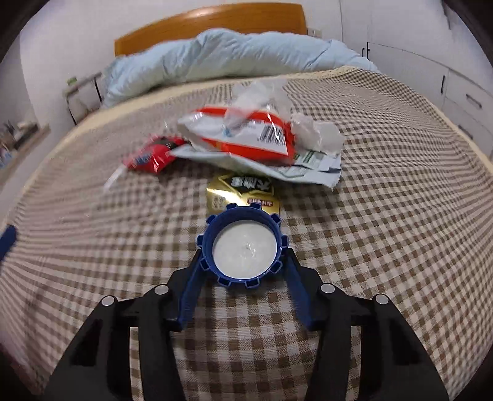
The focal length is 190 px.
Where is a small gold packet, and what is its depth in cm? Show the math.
Pixel: (231, 188)
Edge pixels: (206, 194), (274, 193)
Apparent span = √((274 - 206)² + (194 - 193)²) = 68 px
True span ≈ 5.6 cm
Depth = focal length × true span / apparent span = 190 × 5.6 / 68 = 15.6 cm
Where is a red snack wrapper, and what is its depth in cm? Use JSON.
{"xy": [153, 158], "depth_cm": 20.1}
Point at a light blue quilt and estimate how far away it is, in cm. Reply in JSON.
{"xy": [218, 53], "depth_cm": 52.8}
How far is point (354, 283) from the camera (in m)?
0.10
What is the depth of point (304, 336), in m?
0.09
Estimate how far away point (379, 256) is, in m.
0.12
